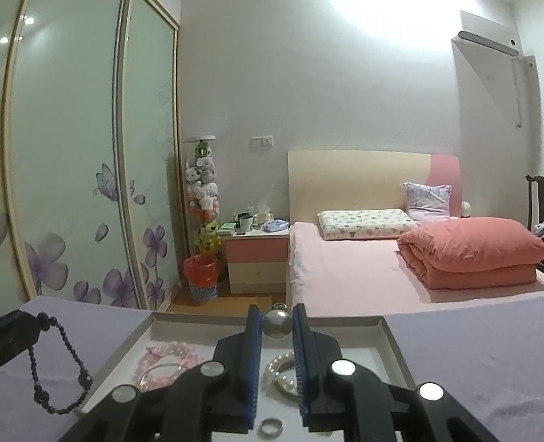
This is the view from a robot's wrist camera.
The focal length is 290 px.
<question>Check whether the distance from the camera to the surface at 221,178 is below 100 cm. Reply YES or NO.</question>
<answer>NO</answer>
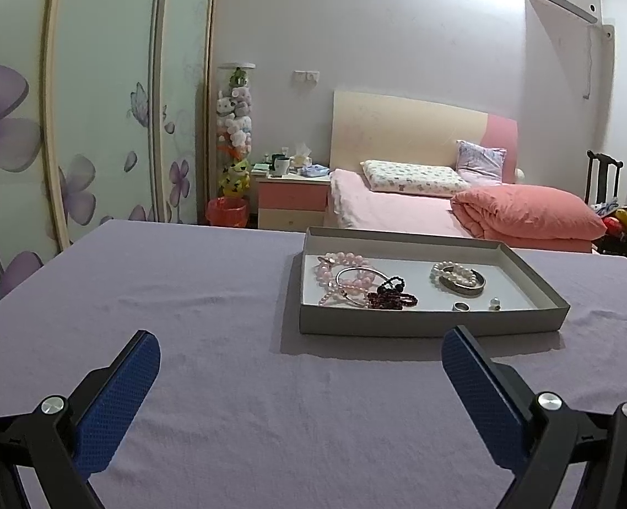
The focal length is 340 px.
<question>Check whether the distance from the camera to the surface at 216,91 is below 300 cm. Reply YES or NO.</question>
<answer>YES</answer>
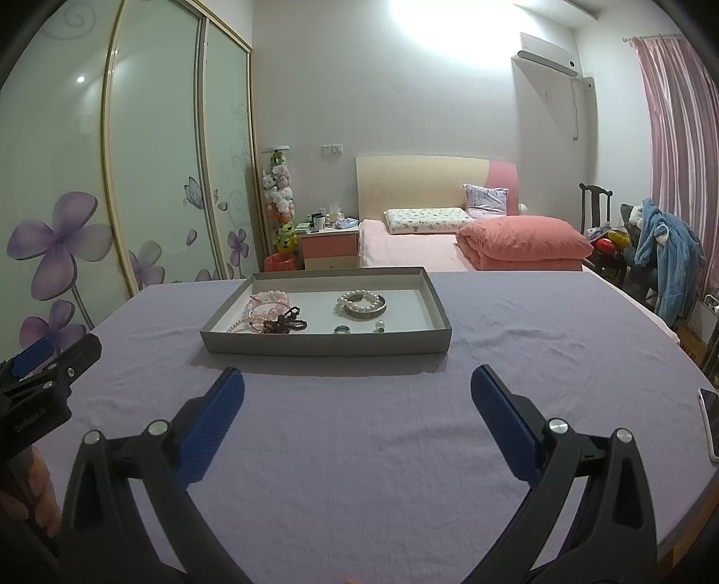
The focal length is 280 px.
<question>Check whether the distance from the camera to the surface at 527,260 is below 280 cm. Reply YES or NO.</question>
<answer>YES</answer>
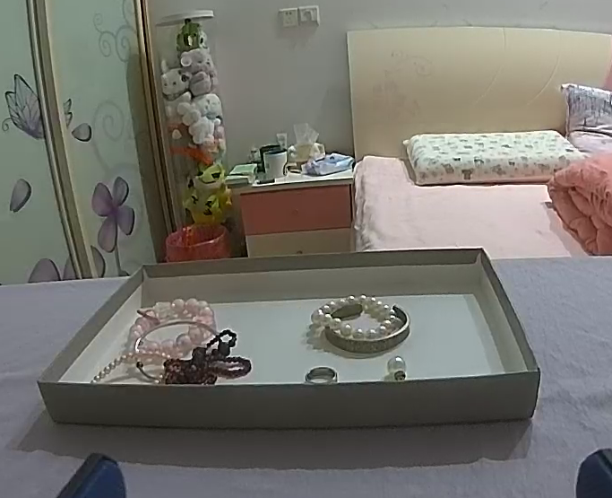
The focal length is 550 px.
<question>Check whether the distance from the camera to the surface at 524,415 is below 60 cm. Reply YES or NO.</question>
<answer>YES</answer>
